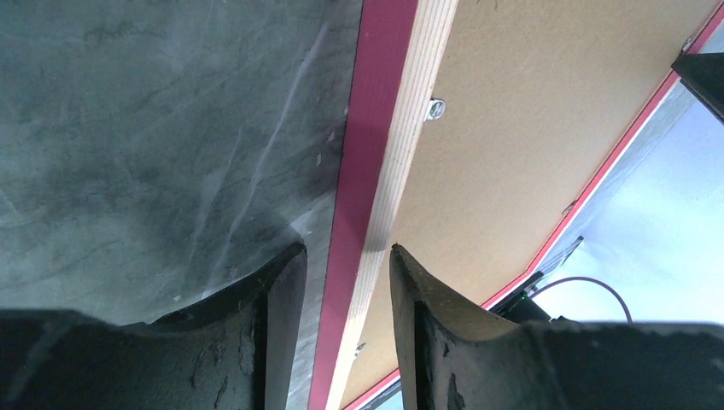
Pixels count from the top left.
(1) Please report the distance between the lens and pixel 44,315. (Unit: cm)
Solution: 3.5 centimeters
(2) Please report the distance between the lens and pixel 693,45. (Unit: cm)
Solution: 27.7 centimeters
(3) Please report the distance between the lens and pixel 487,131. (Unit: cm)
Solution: 16.9 centimeters
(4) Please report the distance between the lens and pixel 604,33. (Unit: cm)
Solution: 18.0 centimeters
